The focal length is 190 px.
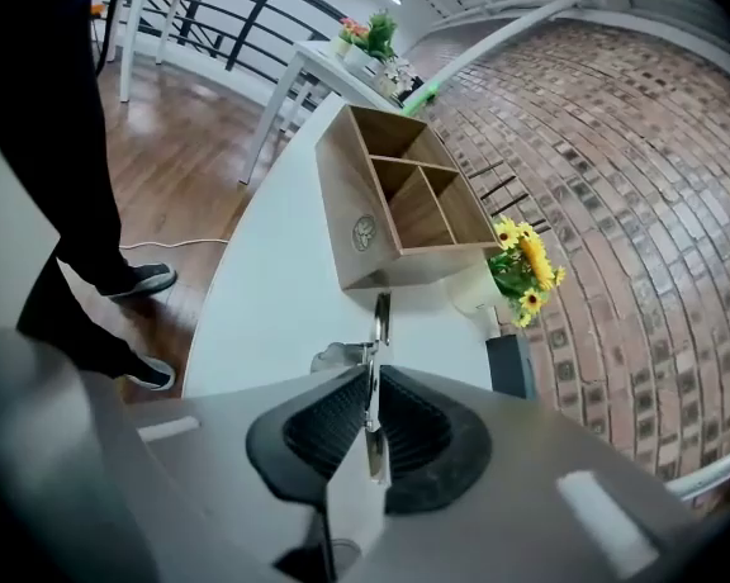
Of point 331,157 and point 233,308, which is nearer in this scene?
point 233,308

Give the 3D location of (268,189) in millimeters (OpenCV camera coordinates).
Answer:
(-88, -89, 148)

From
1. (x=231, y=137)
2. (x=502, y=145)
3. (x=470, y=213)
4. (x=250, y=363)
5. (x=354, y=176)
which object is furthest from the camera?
(x=231, y=137)

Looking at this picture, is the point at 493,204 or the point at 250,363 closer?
the point at 250,363

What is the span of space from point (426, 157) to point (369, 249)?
6.61 inches

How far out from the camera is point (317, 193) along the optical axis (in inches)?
7.26

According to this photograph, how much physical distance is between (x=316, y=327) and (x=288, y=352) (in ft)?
0.09

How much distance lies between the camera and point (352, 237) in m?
0.15

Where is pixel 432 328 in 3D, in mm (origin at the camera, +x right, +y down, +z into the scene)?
(88, 50, 241)

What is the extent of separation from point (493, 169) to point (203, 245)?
1.27 metres

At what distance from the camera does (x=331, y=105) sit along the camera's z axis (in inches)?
10.95

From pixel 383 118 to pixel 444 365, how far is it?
32.1cm

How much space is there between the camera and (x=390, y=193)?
0.18 m

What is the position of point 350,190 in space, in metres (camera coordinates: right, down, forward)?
(-0.013, -0.086, 0.149)

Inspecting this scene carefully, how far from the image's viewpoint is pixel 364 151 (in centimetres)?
13.5

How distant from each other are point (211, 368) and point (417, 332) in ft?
0.64

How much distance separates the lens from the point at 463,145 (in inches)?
28.09

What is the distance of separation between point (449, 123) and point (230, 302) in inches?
53.77

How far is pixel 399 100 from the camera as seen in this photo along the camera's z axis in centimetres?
71.3

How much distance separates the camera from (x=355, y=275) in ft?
0.49

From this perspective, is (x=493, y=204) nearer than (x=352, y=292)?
No

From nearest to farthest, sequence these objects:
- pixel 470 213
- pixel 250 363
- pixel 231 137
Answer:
pixel 250 363 → pixel 470 213 → pixel 231 137

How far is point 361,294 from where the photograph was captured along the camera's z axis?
0.590 ft
